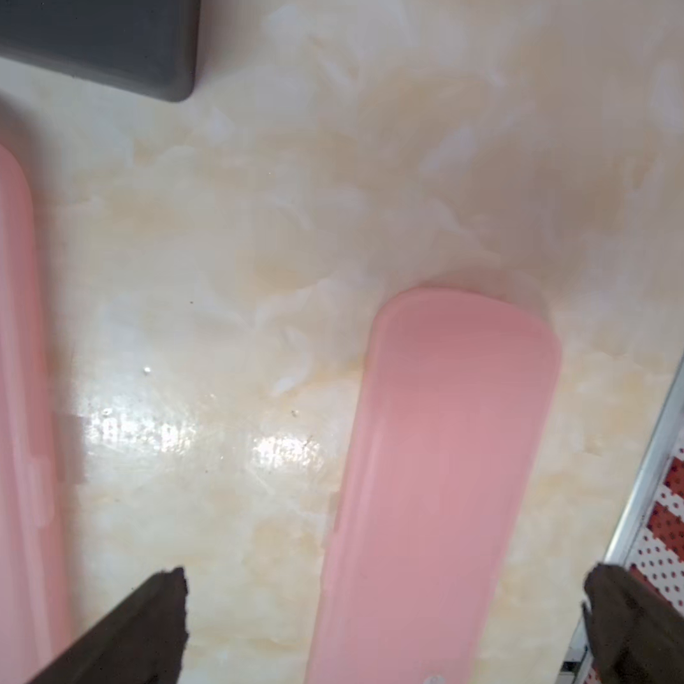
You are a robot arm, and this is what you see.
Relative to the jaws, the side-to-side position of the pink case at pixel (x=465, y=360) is 3.2cm right.
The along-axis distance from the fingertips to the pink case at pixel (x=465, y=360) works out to 9.1cm.
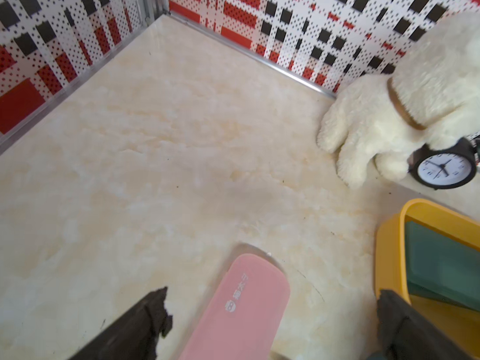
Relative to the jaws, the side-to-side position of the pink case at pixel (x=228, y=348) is 4.3cm left.
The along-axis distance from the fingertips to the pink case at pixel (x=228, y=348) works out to 6.5cm.
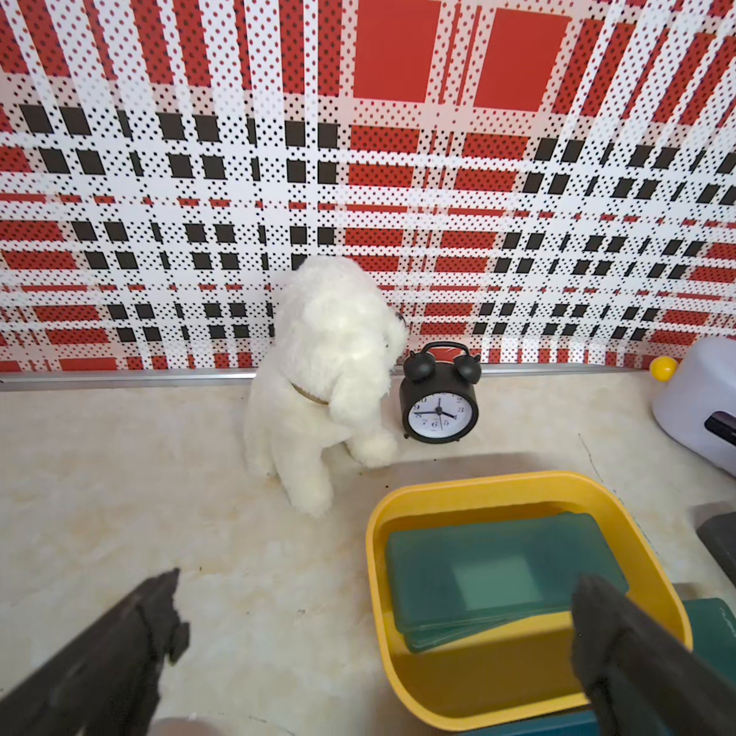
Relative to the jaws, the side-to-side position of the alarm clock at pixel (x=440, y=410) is 7.9cm right.
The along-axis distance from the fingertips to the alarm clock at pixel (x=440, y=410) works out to 33.3cm.
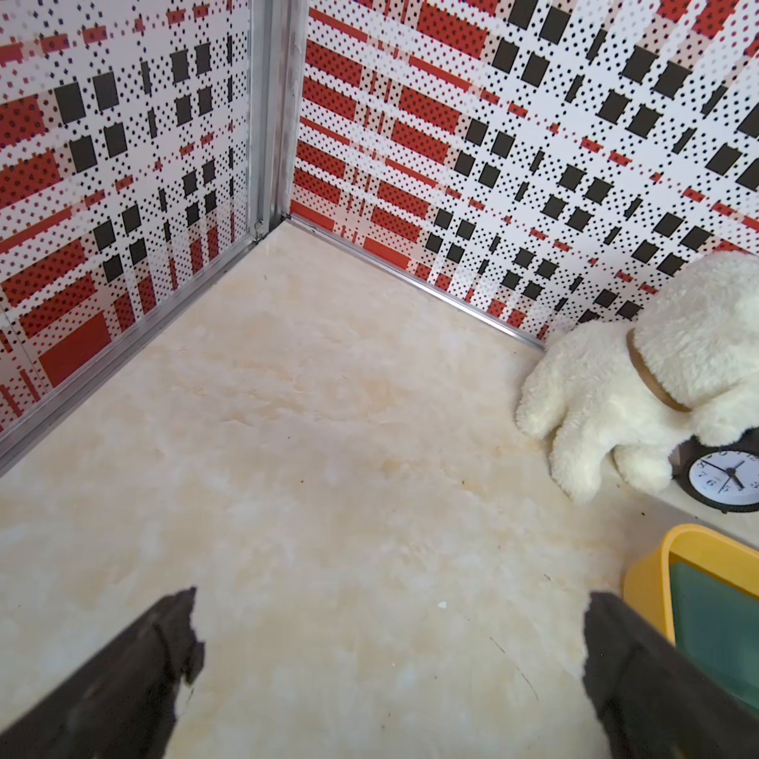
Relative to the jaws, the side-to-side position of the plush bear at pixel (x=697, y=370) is 22.8cm right.
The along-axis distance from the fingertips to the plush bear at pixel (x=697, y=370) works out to 21.7cm.
